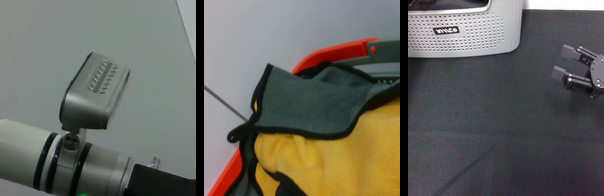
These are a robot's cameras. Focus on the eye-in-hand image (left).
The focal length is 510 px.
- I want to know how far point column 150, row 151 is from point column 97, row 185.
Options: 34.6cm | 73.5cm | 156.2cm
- 34.6cm
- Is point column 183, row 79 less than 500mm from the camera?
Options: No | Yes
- No
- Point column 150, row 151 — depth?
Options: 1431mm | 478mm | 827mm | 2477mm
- 827mm
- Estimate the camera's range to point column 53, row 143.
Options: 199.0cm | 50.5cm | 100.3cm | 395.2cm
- 50.5cm
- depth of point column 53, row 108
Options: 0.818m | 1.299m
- 0.818m
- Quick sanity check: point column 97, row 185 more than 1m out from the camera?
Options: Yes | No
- No
